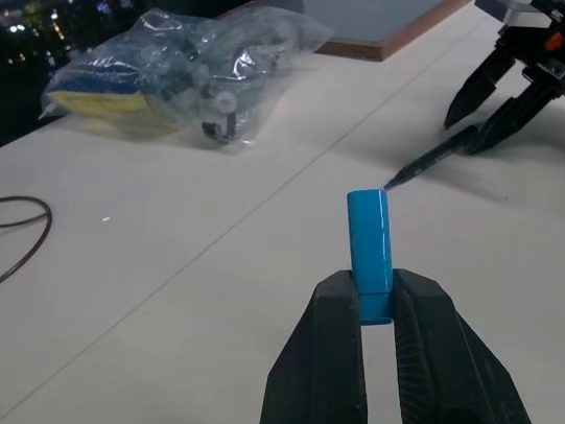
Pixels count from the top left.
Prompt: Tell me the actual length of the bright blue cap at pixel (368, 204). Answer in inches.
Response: 1.4 inches

